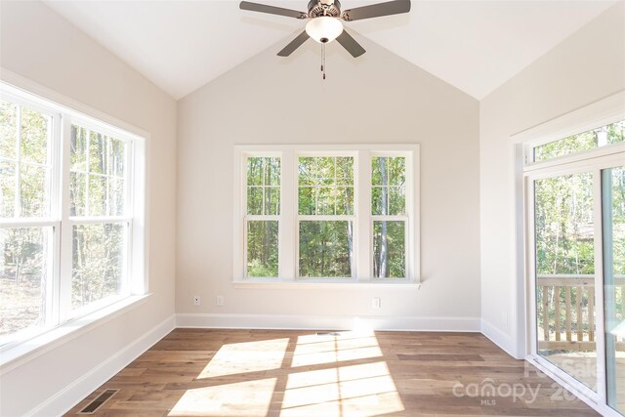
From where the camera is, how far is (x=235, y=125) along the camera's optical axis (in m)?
3.93

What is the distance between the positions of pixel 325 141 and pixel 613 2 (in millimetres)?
2587

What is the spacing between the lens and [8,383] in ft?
6.09

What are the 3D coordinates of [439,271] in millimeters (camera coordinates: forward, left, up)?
(3822, -1504, -737)

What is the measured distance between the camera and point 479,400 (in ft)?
7.88

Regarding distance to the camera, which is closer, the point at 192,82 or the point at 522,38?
the point at 522,38

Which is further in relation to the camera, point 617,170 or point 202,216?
point 202,216

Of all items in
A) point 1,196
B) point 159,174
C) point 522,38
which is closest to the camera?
point 1,196

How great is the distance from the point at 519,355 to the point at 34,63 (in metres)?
4.47

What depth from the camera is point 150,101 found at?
11.1 ft

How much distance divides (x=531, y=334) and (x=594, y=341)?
73cm

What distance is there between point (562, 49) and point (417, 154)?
1.61 m

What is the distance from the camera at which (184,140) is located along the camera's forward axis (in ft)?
13.0

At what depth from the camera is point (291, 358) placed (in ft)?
10.1

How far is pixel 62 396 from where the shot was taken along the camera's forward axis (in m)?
2.24

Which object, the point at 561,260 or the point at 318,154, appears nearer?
the point at 561,260

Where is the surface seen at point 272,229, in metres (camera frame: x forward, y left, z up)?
(4.02, 0.49, -0.27)

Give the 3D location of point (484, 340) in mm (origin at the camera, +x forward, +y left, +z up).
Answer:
(3529, -1878, -1436)

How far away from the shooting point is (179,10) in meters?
2.71

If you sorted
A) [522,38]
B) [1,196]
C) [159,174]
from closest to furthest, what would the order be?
1. [1,196]
2. [522,38]
3. [159,174]

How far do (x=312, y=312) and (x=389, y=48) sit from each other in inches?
128

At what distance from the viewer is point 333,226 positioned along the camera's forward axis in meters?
4.00

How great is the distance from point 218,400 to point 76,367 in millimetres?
1068
